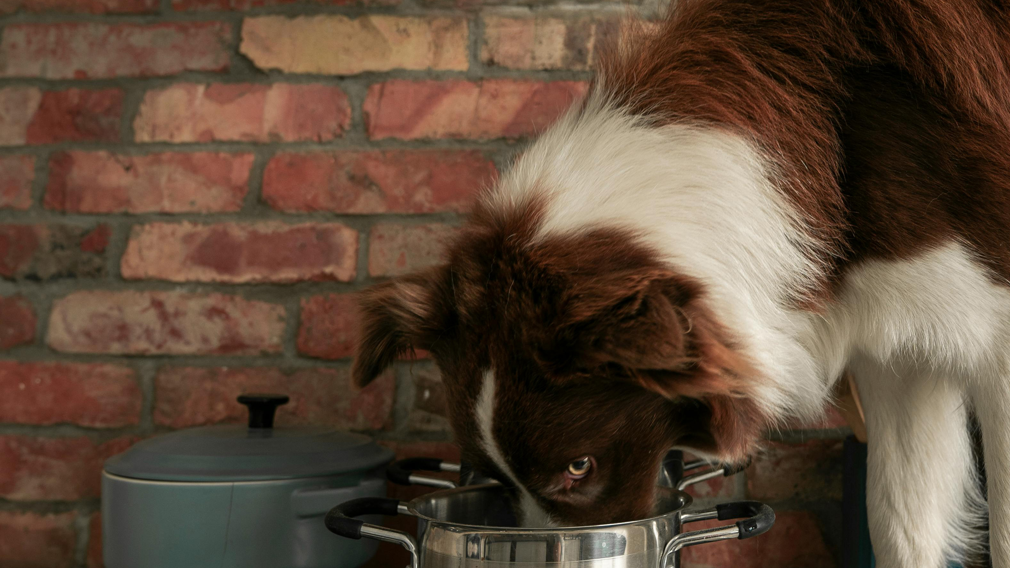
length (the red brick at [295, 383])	22.4 cm
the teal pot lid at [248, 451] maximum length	21.8 cm
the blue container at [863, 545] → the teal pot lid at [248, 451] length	51.3 cm
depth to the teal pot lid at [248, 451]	86.4 cm
